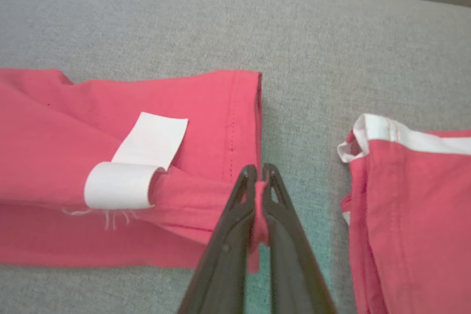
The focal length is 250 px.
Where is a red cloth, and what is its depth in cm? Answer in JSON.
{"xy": [27, 126], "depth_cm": 12.9}
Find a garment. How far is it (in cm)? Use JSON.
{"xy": [461, 204], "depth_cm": 11.1}
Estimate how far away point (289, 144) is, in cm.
15.4
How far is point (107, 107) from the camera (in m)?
0.150
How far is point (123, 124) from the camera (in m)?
0.146
